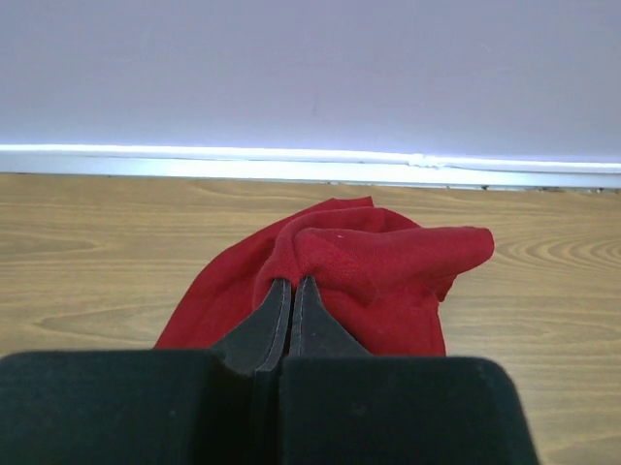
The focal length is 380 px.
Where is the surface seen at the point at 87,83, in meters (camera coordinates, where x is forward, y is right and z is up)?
(0.303, -0.182, 0.124)

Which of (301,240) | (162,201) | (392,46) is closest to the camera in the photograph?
(301,240)

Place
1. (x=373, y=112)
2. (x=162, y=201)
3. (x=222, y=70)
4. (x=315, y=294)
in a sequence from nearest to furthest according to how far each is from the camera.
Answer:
(x=315, y=294)
(x=222, y=70)
(x=373, y=112)
(x=162, y=201)

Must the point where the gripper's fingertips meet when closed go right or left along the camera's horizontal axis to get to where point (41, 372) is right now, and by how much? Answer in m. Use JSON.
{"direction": "left", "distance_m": 0.017}

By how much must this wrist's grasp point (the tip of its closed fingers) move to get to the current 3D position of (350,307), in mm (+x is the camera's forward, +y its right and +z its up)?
(1, 21, -9)

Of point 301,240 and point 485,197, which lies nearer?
point 301,240

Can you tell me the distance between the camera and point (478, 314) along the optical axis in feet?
1.093

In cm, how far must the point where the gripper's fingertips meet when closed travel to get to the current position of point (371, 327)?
3.6

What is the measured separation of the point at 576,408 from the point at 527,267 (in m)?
0.120

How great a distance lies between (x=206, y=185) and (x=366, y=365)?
364 mm

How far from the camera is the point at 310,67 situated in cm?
28.3

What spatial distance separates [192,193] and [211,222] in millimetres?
37

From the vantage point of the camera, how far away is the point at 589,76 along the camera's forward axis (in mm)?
286

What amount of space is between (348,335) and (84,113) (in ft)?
1.169

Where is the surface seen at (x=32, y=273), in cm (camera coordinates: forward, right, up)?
(34.2, -25.5, -3.3)

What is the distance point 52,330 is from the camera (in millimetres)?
325

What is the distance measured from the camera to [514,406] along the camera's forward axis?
0.102 ft

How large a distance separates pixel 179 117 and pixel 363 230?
0.245m

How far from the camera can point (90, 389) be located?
0.032 metres

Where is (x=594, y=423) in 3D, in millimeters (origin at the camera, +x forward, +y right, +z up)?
(304, 227, -151)

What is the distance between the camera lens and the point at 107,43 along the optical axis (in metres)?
0.265

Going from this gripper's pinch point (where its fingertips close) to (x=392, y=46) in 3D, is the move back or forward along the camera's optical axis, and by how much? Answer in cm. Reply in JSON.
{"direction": "forward", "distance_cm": 11.5}

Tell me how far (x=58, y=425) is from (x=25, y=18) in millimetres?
319

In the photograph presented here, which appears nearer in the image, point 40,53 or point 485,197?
point 40,53

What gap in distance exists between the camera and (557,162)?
38.7 cm

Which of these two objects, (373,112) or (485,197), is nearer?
(373,112)

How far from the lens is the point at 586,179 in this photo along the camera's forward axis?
1.259ft
